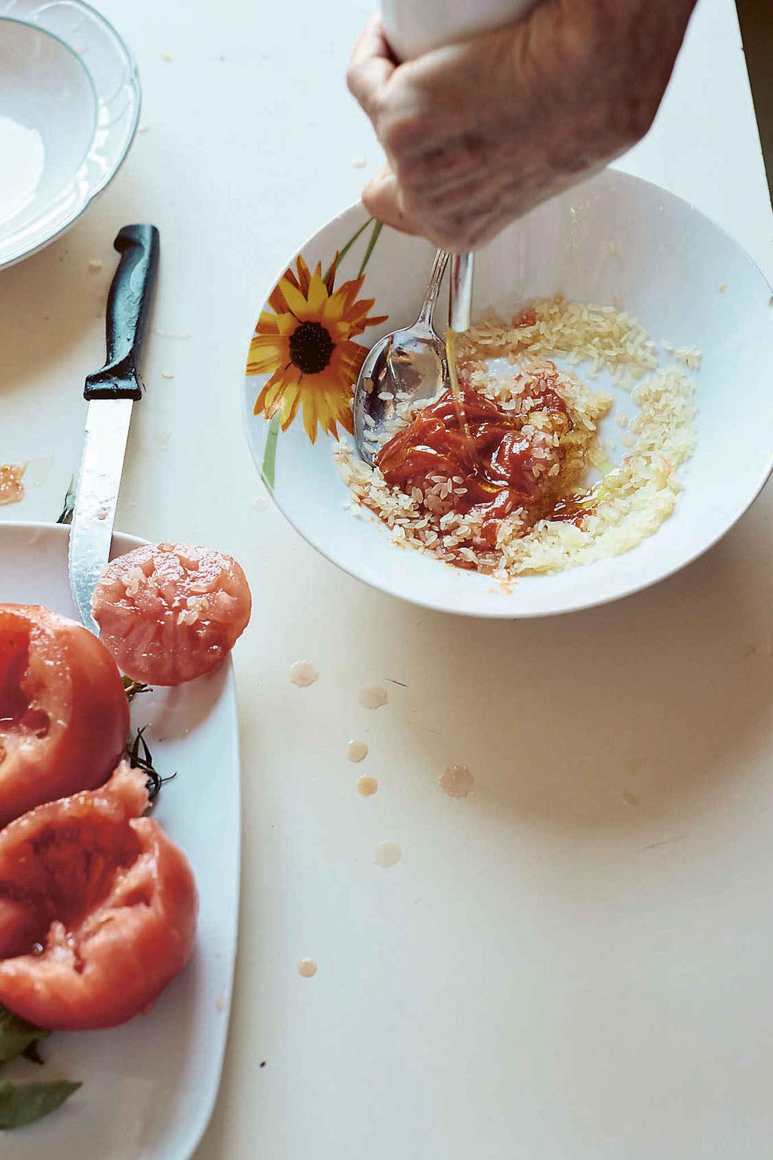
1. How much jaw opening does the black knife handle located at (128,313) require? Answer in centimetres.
2.1
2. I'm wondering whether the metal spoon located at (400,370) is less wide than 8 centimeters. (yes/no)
Yes.
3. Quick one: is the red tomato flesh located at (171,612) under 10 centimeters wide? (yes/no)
Yes.
